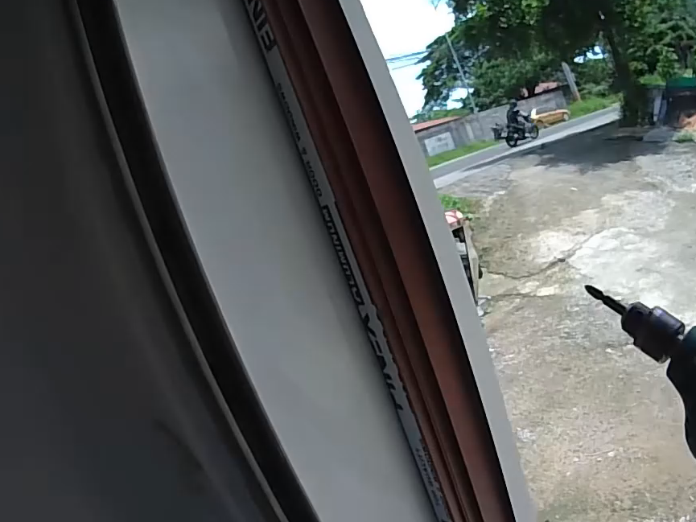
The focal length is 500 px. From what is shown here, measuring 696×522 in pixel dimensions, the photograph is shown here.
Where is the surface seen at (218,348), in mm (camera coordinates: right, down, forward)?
(-97, 65, 357)

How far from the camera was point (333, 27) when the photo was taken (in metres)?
0.418

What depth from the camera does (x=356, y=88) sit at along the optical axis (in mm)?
427

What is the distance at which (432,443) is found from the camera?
1.454 ft

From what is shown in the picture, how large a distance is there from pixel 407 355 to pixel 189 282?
20.1 cm

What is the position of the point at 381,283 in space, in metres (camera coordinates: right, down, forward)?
(0.029, 0.019, 0.428)

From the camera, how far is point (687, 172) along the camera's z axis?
602.5 centimetres

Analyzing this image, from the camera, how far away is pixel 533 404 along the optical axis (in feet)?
9.767

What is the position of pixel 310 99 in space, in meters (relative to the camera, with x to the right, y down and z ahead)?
(-0.032, -0.138, 0.406)

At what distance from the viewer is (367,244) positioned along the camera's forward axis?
425 mm

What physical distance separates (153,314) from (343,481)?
0.236m

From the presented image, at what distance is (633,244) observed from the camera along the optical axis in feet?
16.086

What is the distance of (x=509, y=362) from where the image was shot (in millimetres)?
3635

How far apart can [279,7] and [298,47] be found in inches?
1.73

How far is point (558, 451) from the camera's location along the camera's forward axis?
244.5 cm
